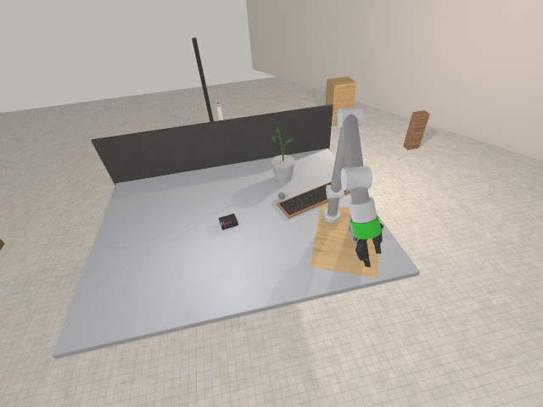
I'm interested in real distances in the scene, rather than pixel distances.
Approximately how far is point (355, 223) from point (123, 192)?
4.841 ft

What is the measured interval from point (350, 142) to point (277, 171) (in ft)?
2.553

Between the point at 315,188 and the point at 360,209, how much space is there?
2.674 ft

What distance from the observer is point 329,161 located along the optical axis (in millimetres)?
1843

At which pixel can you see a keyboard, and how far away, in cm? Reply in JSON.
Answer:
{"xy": [305, 201], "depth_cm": 152.7}

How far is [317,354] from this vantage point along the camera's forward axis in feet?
4.939

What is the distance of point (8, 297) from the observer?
6.255 feet

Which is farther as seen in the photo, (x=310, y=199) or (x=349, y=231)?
(x=310, y=199)

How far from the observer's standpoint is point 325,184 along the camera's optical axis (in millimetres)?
1636

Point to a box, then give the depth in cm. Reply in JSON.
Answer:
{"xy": [228, 221], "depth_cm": 142.6}

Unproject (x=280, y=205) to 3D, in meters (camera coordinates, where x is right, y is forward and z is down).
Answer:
(0.049, 1.518, 0.012)

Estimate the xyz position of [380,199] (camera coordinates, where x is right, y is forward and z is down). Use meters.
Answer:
(0.954, 2.427, -0.033)

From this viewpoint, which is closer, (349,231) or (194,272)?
(194,272)

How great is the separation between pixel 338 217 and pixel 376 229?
22.94 inches

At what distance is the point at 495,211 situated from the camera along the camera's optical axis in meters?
2.233

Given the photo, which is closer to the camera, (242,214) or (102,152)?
(242,214)

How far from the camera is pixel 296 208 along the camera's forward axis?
148.9cm

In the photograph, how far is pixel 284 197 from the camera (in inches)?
61.62

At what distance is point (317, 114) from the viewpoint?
5.869 feet
